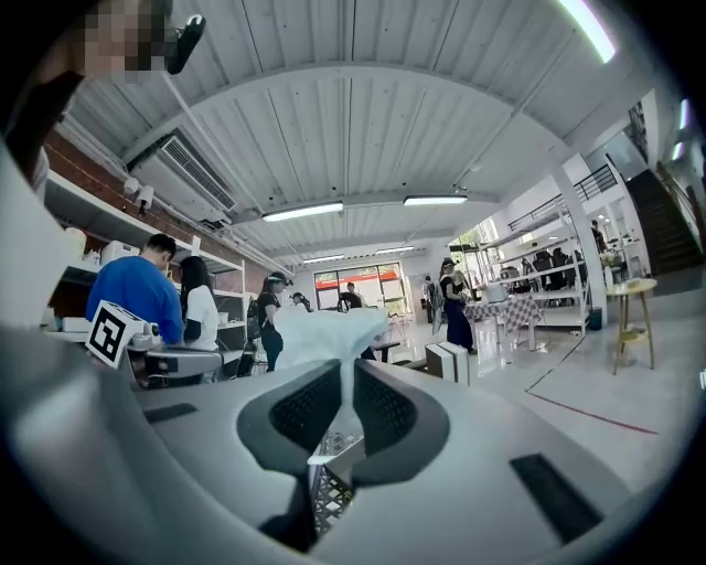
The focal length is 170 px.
Q: Which is farther away in this picture, the spot at (327, 331) or the point at (328, 241)?
A: The point at (328, 241)
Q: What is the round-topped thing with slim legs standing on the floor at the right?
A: It is a small round table or stool.
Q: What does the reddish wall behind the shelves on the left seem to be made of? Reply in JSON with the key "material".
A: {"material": "brick"}
Q: Would you say the point at (324, 166) is behind the point at (427, 221), depth-wise, from the camera's view? Write 1 for yes and 0 for no.
A: 0
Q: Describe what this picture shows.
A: A wide fisheye view past a gripper's two dark-padded jaws shows a bright white room with shelves, tables and several people standing around.
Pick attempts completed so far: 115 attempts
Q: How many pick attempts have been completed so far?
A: 115 pick attempts have been completed so far.
